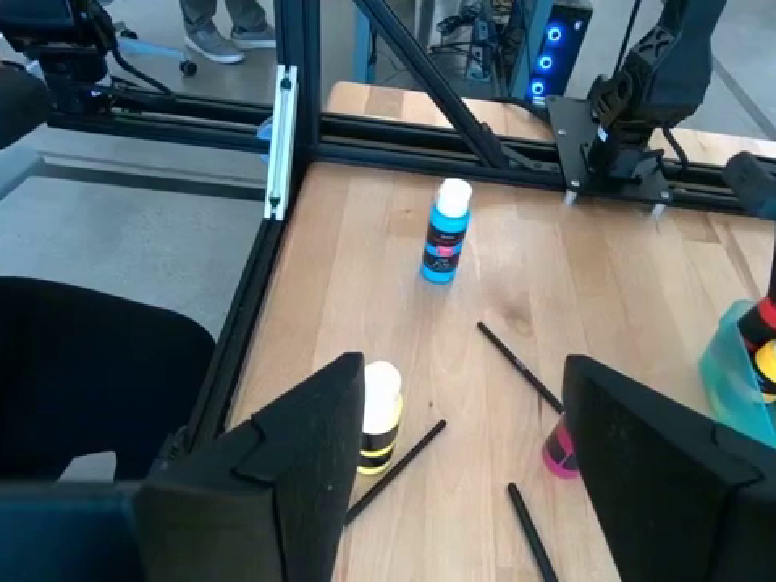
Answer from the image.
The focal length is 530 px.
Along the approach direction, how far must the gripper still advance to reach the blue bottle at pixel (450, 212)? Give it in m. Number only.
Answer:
0.337
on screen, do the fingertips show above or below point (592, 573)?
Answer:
above
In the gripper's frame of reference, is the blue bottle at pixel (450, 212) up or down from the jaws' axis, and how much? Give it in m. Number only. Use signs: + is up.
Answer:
-0.040
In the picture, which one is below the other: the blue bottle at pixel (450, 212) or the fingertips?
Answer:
the fingertips
